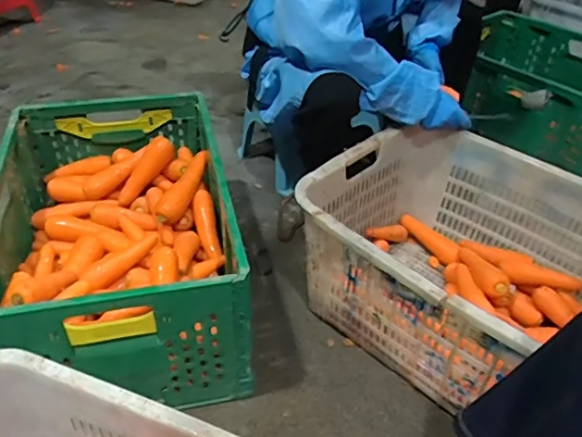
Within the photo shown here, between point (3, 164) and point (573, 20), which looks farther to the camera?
point (573, 20)

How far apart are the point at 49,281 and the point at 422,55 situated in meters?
0.894

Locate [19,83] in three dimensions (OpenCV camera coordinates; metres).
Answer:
(-0.990, -0.492, 1.893)

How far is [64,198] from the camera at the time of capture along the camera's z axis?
1.116m

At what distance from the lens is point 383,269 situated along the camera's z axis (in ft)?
2.572

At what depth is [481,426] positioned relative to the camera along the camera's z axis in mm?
722

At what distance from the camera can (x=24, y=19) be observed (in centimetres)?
234.6

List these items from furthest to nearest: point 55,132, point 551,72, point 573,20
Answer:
point 573,20, point 551,72, point 55,132

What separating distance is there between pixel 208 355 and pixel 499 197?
66.9 centimetres

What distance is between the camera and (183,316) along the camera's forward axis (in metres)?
0.748

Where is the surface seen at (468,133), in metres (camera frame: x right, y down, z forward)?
(0.357, -0.170, 1.073)

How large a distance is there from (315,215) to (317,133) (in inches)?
11.26

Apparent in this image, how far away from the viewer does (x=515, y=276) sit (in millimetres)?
1054

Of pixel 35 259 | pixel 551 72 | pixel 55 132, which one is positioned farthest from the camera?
pixel 551 72

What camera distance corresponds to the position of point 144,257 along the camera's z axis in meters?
0.942

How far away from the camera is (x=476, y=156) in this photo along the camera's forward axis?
1089 mm

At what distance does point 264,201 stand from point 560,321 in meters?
0.729

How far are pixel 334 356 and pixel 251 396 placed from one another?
17.2cm

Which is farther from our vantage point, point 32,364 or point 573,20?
point 573,20

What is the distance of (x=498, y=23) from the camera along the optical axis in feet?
5.515

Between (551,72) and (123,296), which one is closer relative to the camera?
(123,296)

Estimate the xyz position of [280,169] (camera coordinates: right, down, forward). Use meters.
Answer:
(-0.026, -0.122, 1.328)

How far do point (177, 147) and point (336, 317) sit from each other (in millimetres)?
561
